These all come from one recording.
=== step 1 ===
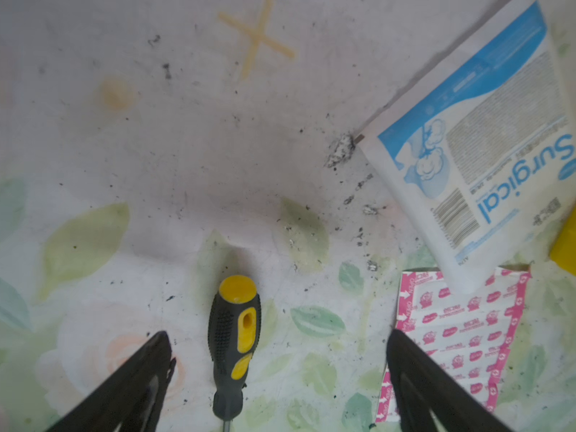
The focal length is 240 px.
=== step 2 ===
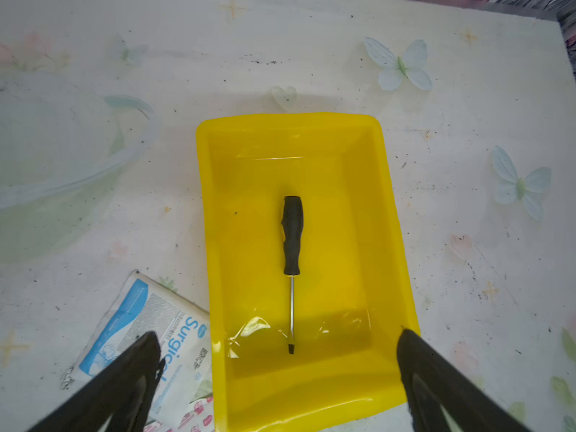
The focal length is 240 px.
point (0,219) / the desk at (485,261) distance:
560mm
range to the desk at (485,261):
333mm
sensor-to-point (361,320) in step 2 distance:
282mm
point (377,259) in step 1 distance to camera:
139mm
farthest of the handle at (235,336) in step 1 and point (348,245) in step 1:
Point (348,245) in step 1
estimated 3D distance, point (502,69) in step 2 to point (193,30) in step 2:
483mm
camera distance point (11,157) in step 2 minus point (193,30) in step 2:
-62mm
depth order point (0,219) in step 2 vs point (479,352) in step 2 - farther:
Point (479,352) in step 2
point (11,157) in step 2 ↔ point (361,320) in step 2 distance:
410mm
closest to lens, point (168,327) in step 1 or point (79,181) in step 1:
Point (79,181) in step 1
